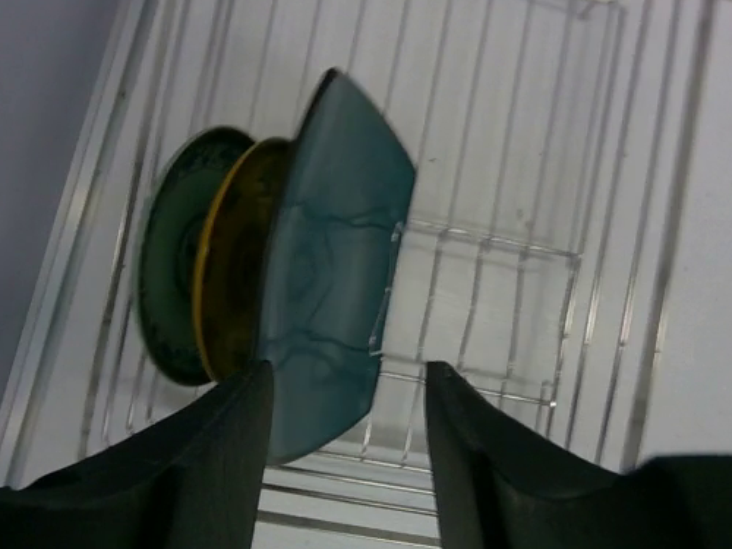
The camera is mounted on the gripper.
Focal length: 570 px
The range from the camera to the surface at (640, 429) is 434mm.
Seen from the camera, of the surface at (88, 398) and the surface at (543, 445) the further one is the surface at (88, 398).
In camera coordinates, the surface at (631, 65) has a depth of 452mm.
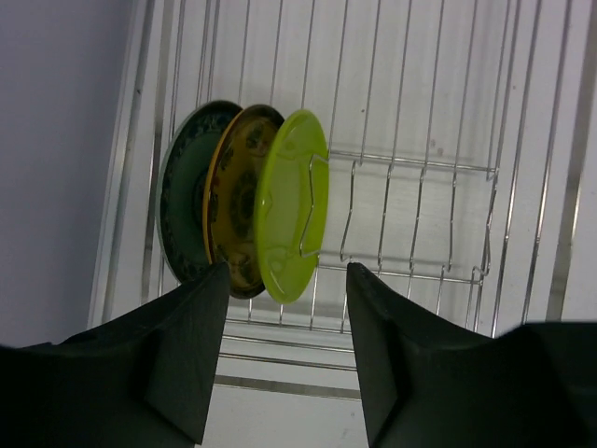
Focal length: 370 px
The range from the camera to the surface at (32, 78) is 279mm.
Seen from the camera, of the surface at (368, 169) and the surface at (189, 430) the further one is the surface at (368, 169).
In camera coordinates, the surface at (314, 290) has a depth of 367mm.
